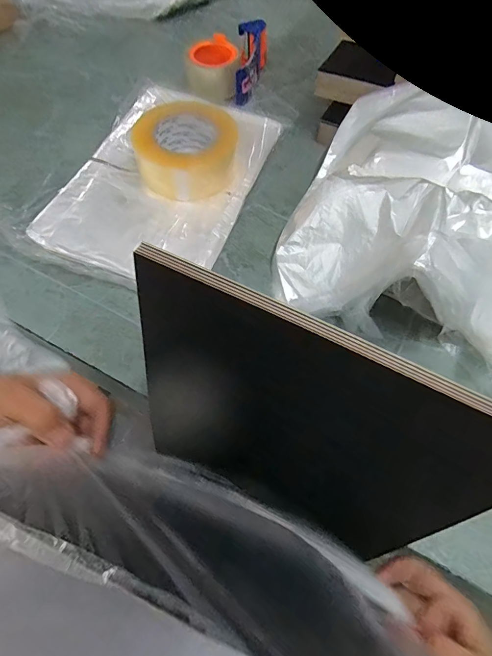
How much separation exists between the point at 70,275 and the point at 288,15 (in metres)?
0.792

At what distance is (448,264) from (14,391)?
35.7cm

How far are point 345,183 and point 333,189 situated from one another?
1.3 cm

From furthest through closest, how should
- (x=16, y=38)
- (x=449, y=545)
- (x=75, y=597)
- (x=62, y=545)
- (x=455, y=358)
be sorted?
(x=16, y=38)
(x=455, y=358)
(x=449, y=545)
(x=75, y=597)
(x=62, y=545)

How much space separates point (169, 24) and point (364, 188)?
0.652 m

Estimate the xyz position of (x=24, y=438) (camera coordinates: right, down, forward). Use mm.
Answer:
(-152, 75, 254)

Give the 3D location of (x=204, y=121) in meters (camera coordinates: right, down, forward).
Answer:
(-0.055, -0.276, 0.495)

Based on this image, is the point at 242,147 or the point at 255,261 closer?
the point at 255,261

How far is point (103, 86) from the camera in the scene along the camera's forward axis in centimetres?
63.9

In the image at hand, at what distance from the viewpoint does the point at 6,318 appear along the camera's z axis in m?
0.415

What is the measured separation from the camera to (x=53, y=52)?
2.140 feet

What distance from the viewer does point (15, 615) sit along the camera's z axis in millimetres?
198

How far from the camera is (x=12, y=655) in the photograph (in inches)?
7.06

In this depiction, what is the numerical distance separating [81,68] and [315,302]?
60.7 cm

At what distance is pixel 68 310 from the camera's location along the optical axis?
0.424 meters

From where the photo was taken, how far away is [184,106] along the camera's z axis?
50.4 cm

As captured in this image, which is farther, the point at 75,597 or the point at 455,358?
the point at 455,358

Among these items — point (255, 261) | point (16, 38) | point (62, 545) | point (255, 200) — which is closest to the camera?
point (62, 545)

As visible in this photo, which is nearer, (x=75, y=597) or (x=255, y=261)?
(x=75, y=597)

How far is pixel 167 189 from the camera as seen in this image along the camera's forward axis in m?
0.486

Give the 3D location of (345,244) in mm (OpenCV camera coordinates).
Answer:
(103, -86, 381)

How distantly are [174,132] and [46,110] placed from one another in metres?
0.269

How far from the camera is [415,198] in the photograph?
331 millimetres
